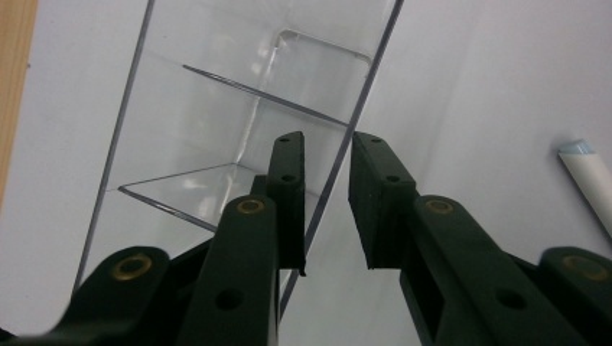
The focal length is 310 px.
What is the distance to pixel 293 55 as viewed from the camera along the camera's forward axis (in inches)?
7.14

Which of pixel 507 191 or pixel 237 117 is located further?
pixel 237 117

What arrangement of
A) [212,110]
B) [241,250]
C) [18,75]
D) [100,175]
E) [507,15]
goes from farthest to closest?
[18,75], [100,175], [212,110], [507,15], [241,250]

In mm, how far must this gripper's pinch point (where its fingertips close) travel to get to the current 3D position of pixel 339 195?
74

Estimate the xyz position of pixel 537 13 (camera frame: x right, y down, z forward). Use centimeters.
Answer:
(11.5, -7.9, 15.4)

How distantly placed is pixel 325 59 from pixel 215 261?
0.477ft

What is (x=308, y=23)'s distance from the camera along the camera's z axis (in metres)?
0.178

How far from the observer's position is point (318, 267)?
0.626 feet

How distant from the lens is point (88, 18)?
0.678ft

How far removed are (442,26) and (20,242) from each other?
1.077 ft

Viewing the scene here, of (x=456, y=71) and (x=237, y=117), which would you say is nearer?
(x=456, y=71)

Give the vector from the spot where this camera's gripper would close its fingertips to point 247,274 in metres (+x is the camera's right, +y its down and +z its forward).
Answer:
(-0.021, 0.017, -0.054)

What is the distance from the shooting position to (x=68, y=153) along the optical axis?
0.222m

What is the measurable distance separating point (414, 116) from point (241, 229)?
0.434ft

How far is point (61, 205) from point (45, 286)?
0.221 feet

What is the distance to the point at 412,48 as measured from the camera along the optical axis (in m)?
0.168

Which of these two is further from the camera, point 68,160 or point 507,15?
point 68,160

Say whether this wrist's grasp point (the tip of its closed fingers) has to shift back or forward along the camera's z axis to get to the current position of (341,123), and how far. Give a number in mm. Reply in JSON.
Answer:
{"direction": "forward", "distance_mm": 68}

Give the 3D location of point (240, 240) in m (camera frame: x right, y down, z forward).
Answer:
(-0.014, 0.014, 0.067)

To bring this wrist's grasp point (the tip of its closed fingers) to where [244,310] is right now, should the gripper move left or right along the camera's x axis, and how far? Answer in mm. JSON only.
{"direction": "left", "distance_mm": 20}

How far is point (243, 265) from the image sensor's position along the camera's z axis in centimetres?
6.0

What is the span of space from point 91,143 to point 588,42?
29.6cm

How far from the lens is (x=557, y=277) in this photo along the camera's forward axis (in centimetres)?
5.9

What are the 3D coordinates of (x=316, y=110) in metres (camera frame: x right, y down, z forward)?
(0.006, -0.037, 0.182)

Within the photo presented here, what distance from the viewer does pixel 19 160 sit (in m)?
0.232

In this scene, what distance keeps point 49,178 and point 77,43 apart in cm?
9.8

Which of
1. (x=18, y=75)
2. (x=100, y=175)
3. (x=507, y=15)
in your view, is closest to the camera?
(x=507, y=15)
